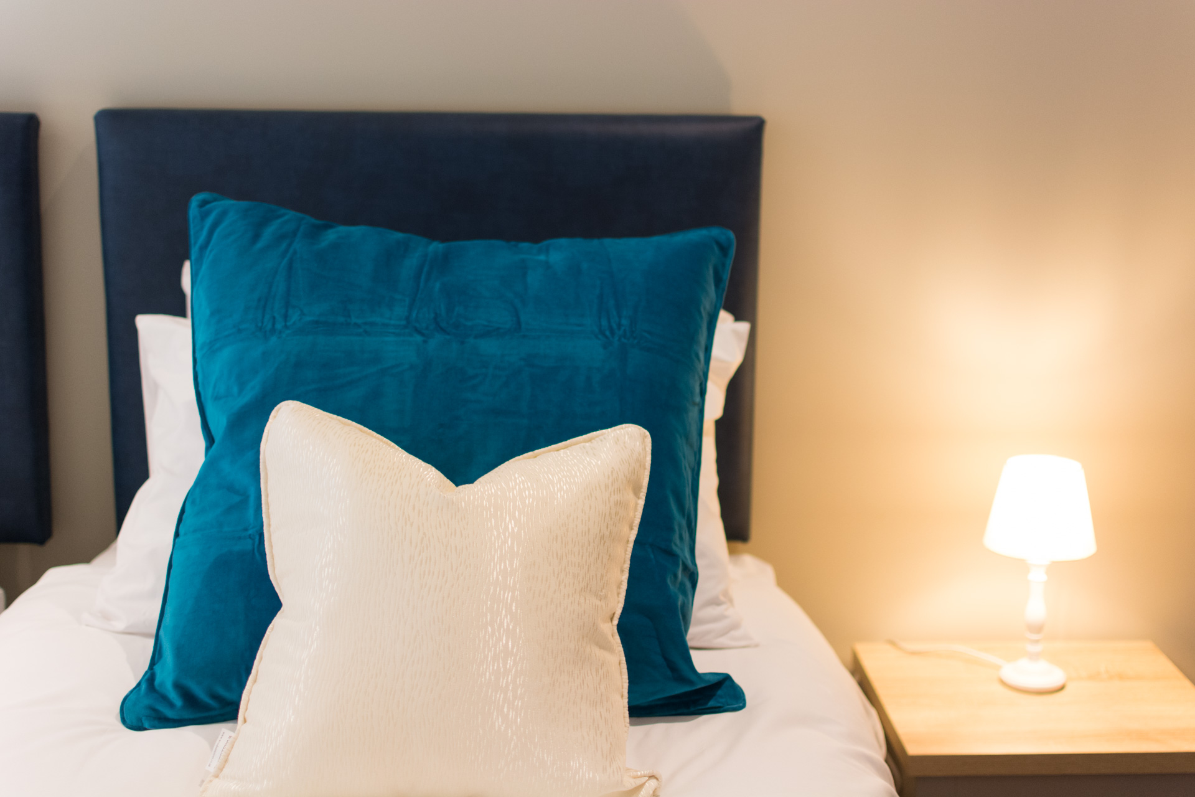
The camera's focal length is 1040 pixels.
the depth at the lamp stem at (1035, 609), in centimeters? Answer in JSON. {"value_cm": 143.7}
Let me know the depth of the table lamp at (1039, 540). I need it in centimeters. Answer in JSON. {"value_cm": 139.1}
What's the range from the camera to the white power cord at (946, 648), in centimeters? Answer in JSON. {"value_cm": 154.3}
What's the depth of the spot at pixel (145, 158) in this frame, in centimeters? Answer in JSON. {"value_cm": 141.1}
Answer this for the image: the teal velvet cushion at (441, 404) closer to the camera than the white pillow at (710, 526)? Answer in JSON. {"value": true}
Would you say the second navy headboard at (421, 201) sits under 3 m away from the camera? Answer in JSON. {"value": true}
